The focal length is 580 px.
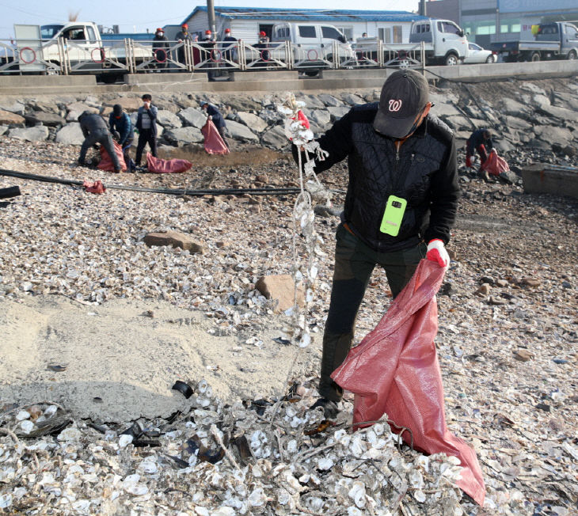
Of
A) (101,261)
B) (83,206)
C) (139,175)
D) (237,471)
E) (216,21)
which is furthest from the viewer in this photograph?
(216,21)

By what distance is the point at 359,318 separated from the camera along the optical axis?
4984 mm

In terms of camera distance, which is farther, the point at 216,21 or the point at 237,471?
the point at 216,21

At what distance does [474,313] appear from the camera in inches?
214

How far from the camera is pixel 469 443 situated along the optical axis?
3.08 meters

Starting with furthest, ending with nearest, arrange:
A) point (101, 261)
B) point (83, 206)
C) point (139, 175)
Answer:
point (139, 175), point (83, 206), point (101, 261)

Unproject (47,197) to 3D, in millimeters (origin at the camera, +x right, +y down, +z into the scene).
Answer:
(-3265, -818, 7809)

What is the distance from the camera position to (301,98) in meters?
17.1

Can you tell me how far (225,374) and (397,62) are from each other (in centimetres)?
1931

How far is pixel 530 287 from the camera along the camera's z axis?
628 cm

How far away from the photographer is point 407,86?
2.59 m

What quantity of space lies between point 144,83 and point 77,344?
1302 centimetres

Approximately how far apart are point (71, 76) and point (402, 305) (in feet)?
46.2

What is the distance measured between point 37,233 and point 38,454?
421cm

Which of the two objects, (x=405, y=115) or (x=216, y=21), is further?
(x=216, y=21)

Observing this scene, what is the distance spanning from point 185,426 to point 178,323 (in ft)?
5.29

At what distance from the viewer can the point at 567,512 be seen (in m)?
2.64

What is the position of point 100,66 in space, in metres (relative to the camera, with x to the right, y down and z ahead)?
(-5.18, -5.29, 15.94)

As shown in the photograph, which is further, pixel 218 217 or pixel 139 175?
pixel 139 175

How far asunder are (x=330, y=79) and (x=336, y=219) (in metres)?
11.6

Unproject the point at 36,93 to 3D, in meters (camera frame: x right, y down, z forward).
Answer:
(-5.96, -3.87, 13.63)

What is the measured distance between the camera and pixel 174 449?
2.79 m

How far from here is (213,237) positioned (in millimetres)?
6965
